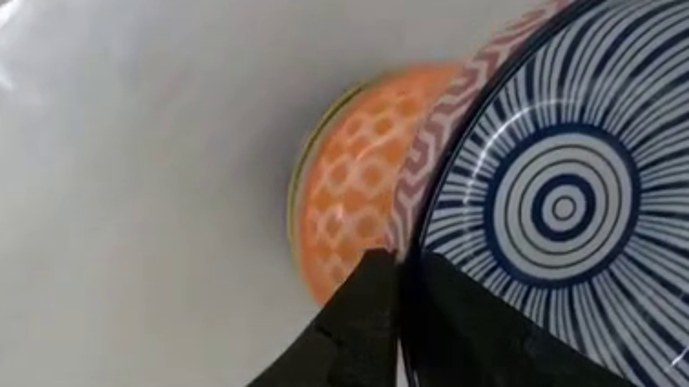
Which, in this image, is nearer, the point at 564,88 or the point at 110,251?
the point at 564,88

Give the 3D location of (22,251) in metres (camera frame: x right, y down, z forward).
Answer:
(-0.141, 0.025, 0.259)

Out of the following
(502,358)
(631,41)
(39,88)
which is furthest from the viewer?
(39,88)

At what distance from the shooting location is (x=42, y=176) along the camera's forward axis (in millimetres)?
257

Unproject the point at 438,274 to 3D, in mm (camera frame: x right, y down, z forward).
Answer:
(15, 13, 94)

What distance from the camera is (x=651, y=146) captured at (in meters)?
0.145

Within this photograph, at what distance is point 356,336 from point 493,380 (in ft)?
0.057

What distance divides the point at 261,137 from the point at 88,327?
0.119 m

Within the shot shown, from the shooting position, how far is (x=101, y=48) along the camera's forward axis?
0.836 feet

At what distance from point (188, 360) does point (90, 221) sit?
8.3cm

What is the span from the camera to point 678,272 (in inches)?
5.99

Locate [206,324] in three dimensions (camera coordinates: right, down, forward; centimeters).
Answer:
(-6.7, 6.4, 29.2)

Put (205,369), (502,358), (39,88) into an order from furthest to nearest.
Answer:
(205,369)
(39,88)
(502,358)

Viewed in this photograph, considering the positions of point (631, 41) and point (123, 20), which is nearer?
point (631, 41)

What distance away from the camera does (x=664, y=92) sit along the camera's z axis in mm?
138

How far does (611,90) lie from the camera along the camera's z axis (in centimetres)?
13.6

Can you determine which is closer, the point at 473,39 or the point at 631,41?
the point at 631,41

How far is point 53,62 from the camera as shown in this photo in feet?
0.819

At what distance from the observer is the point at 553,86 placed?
0.133m

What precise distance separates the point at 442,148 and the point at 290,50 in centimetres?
19.3

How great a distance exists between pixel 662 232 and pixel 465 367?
10.5 centimetres

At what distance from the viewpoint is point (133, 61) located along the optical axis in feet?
0.853
